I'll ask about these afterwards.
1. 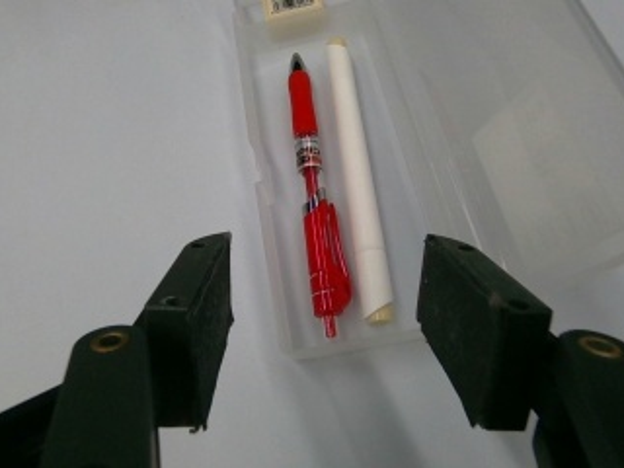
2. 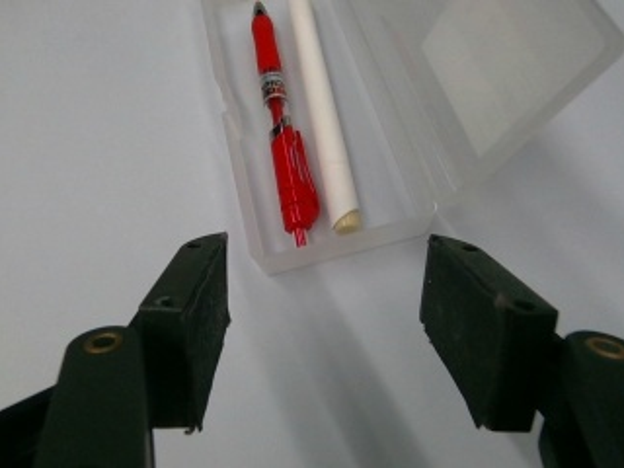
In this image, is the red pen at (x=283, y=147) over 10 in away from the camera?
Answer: nope
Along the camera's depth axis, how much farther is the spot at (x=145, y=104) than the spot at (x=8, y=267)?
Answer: about 1.2 in
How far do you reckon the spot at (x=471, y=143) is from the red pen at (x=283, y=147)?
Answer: about 3.1 in
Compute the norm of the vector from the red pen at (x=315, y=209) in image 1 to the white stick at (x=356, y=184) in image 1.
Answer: about 1.0 in
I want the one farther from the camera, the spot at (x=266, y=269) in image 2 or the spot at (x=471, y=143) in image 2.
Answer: the spot at (x=266, y=269) in image 2
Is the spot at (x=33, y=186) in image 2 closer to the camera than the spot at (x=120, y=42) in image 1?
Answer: yep
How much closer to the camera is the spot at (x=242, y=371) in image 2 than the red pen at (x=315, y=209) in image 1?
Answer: 1.0 in
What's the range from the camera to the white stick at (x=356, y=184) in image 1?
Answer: about 7.7 in
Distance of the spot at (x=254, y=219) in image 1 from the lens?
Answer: about 7.7 in
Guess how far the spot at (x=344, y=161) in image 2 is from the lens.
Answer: about 7.5 in
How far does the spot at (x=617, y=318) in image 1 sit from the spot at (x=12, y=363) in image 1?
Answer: about 9.8 in
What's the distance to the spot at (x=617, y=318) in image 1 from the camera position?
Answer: about 6.5 in
